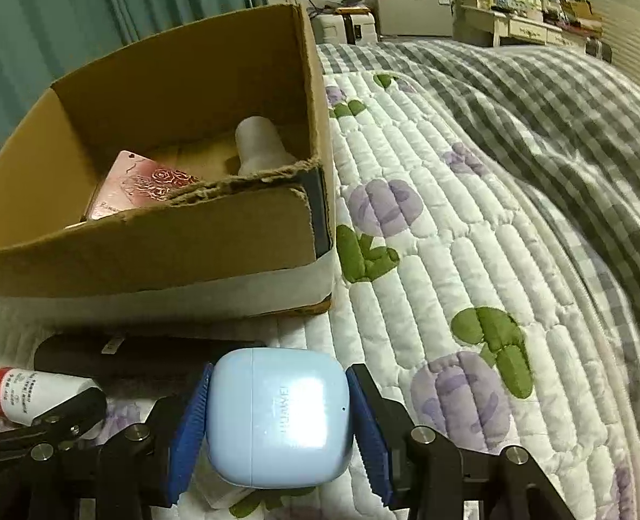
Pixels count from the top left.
* **farther one between pixel (484, 198) and pixel (101, 306):** Pixel (484, 198).
* **nearer to lens (pixel (431, 41) / pixel (64, 247)):** Pixel (64, 247).
* **pixel (91, 509) camera range:** 0.10 m.
* **camera-to-pixel (342, 196) distance:** 0.21 m.
* **distance between pixel (64, 247) and pixel (342, 196):** 0.16 m.
